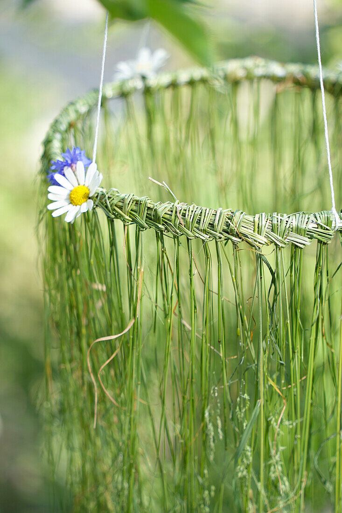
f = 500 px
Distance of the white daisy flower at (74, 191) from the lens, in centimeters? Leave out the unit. 37.7
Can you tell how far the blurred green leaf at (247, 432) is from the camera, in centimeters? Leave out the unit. 34.5
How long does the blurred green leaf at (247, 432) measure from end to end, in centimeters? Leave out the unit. 4.9
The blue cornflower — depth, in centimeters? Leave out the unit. 38.7
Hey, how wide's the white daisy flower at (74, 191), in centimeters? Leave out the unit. 5.1
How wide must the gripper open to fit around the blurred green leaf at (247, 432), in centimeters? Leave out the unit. 0.5
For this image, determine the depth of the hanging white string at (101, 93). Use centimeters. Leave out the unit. 38.2
